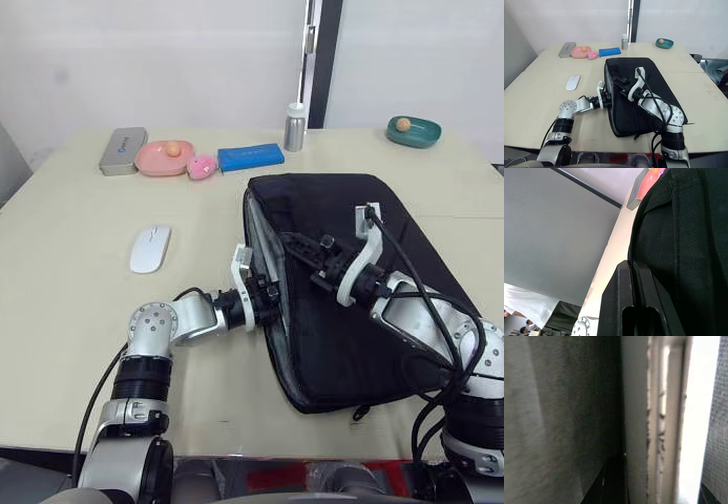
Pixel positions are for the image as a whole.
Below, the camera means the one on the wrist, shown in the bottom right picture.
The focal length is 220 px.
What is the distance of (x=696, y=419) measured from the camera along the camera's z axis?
51 millimetres

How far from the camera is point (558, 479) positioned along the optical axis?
0.267ft

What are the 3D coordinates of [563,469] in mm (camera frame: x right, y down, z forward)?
(-20, 18, 83)

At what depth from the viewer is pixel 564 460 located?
8.2 cm

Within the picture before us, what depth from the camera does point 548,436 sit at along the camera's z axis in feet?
0.246

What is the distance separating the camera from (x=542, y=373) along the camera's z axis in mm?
71

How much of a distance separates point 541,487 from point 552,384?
3.5cm

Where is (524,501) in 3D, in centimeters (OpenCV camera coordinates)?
(-3.1, 2.7, 7.3)

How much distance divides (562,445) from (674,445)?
0.044 metres

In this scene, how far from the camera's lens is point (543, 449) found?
0.244 feet

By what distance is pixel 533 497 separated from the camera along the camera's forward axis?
7.5 centimetres

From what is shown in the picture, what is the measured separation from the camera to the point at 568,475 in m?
0.085

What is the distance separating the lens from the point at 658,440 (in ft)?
0.172

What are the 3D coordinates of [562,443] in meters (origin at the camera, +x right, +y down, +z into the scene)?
(-0.019, 0.008, 0.080)
